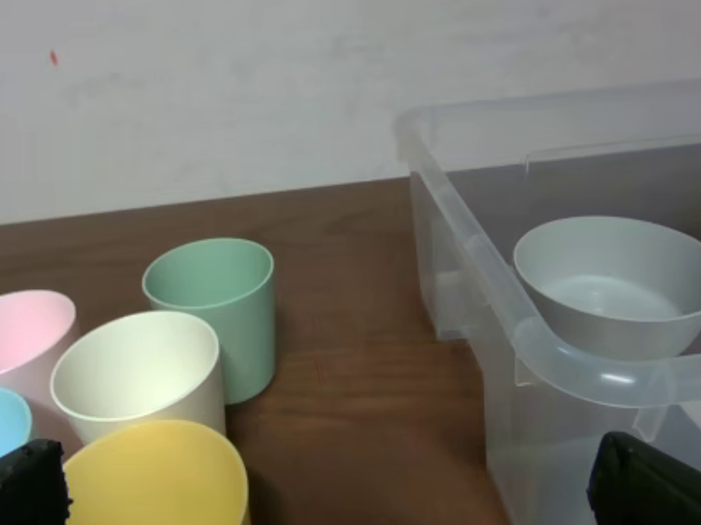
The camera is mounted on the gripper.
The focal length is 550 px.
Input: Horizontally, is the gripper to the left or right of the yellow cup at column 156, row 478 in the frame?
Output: right
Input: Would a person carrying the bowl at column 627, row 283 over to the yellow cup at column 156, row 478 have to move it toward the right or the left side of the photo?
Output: left
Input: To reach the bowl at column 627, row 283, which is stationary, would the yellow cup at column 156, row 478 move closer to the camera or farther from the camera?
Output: farther
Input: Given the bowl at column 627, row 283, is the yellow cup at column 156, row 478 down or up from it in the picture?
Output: down
